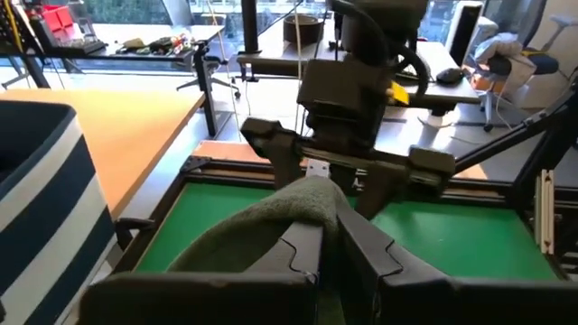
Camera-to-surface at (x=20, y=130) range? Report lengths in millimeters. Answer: The distance between the lens and the surface at (x=20, y=130) is 387 mm.
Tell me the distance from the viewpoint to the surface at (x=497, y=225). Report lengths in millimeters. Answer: The surface at (x=497, y=225) sits 580 mm from the camera.
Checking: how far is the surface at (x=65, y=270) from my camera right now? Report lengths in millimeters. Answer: By my estimate, the surface at (x=65, y=270) is 392 mm from the camera.
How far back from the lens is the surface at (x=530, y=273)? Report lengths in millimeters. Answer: Relative to the camera, the surface at (x=530, y=273) sits at a depth of 494 mm.
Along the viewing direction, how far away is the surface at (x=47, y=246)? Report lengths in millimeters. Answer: The surface at (x=47, y=246) appears at a camera distance of 348 mm.
